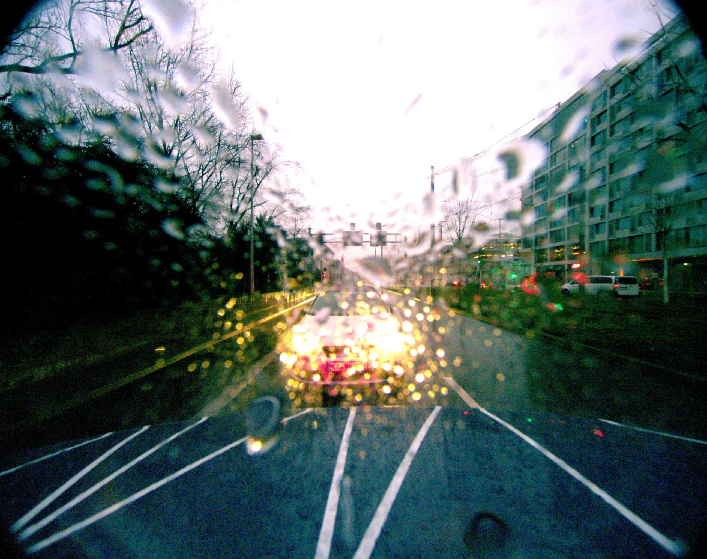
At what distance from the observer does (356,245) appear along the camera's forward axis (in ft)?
95.3

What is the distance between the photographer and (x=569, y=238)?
4628 cm

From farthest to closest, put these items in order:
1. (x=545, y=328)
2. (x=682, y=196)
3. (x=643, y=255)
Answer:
1. (x=643, y=255)
2. (x=682, y=196)
3. (x=545, y=328)

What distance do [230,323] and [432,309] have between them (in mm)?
9519

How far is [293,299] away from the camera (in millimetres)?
18449

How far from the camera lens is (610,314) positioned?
31.7 feet

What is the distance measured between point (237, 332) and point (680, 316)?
15.7m

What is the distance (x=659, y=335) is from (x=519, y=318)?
3.39 metres

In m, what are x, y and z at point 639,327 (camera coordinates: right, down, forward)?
(8.24, 1.29, 7.19)

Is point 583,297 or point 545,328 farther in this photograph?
point 583,297

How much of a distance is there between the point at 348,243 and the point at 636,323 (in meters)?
24.0

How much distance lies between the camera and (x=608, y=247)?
1456 inches

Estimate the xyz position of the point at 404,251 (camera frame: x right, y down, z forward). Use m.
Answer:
(6.71, -4.15, 33.52)

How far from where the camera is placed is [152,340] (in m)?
5.64

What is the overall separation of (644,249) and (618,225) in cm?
1126

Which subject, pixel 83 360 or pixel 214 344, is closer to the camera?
pixel 83 360

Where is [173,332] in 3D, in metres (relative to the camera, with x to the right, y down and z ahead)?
(-4.59, 1.26, 6.28)

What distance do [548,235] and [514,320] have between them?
56162mm

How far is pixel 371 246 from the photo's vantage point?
29057 mm

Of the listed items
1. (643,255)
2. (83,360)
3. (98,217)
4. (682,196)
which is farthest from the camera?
(643,255)

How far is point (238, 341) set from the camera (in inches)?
290

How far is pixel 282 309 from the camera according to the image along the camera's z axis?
13.7 metres
